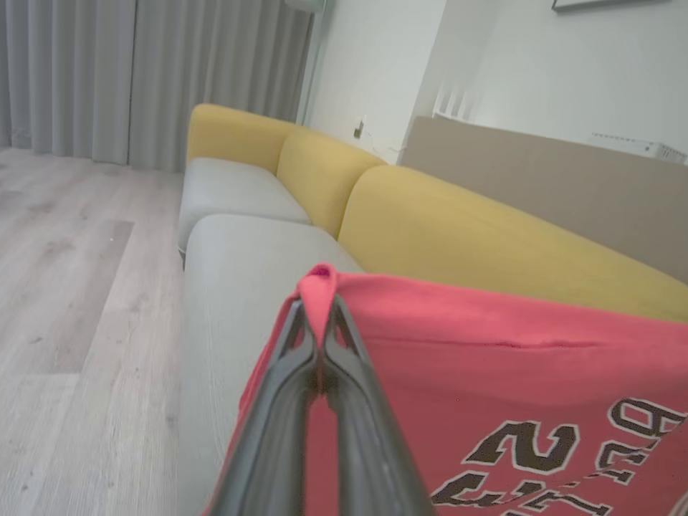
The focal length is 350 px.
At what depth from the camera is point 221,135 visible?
2418mm

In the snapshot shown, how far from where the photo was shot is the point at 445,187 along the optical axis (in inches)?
45.29

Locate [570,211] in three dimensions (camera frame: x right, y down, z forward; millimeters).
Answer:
(627, -130, 1016)

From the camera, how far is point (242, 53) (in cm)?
308.6

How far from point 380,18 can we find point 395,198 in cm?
149.8

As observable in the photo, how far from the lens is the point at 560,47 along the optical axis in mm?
1391

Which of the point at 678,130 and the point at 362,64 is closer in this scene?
the point at 678,130

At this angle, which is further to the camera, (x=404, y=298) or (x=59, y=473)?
(x=59, y=473)

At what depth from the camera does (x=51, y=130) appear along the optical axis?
8.863 ft

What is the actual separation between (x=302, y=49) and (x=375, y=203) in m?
2.633

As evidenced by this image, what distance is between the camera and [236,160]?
8.180 feet

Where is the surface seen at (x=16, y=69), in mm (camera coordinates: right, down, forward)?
(-2522, -1474, 2460)

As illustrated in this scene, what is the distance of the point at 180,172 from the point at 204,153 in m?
0.971

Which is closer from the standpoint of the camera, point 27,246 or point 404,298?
point 404,298

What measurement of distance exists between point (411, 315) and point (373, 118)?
2.098 m

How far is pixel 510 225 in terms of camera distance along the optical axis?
2.878ft

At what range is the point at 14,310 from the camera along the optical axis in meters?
1.039
